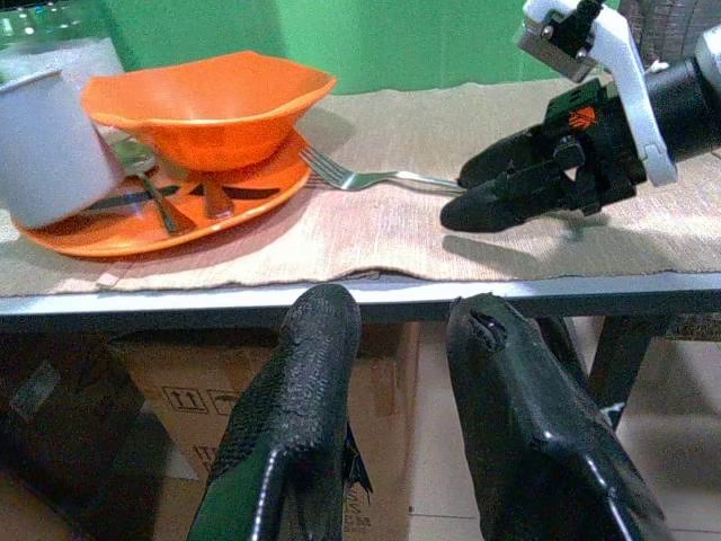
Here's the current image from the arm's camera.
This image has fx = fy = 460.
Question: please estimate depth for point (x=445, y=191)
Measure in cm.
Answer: 32.6 centimeters

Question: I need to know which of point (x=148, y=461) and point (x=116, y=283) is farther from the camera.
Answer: point (x=148, y=461)

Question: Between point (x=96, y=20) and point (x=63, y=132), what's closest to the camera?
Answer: point (x=63, y=132)

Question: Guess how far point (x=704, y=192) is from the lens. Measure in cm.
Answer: 29.5 centimeters

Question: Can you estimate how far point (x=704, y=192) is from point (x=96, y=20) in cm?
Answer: 53.3 centimeters

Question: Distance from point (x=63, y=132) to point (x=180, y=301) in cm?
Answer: 12.8 centimeters

